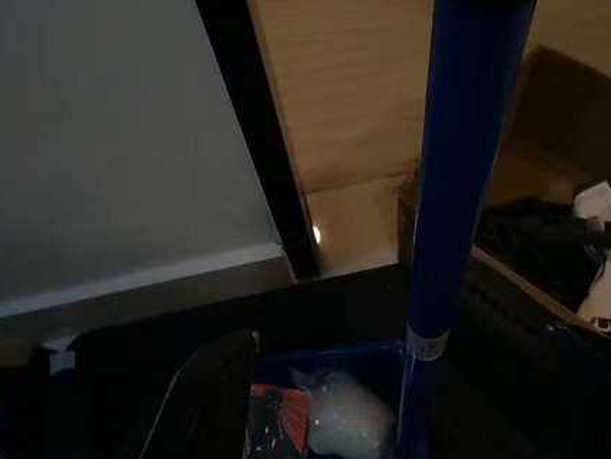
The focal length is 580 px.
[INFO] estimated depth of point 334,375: 62.1 cm
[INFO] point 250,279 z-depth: 71.6 cm
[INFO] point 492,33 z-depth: 10.5 cm
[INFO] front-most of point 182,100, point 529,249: point 182,100
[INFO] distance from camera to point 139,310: 72.7 cm
